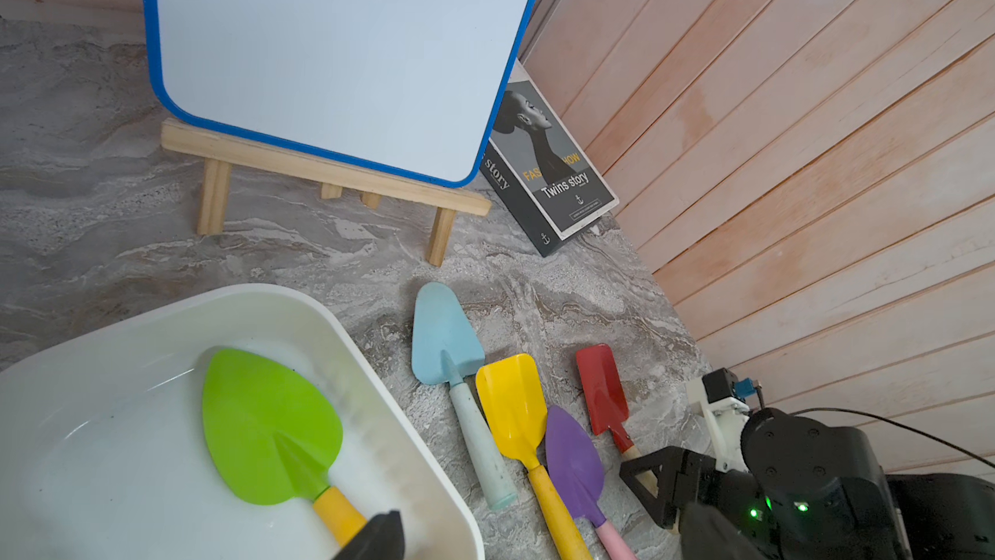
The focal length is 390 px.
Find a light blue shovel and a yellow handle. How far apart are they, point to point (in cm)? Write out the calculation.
Light blue shovel: pixel (447, 352), depth: about 36.6 cm
Yellow handle: pixel (574, 555), depth: about 33.7 cm
Offset in the image plane: about 19.9 cm
Depth offset = 36.6 - 33.7 = 2.9 cm
Total distance = sqrt(offset in the image plane^2 + depth offset^2) = sqrt(19.9^2 + 2.9^2) = 20.1 cm
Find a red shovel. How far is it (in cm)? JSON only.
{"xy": [606, 398], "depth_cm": 45.0}
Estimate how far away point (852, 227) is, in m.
0.521
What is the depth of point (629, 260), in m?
0.621
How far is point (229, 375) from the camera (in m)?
0.255
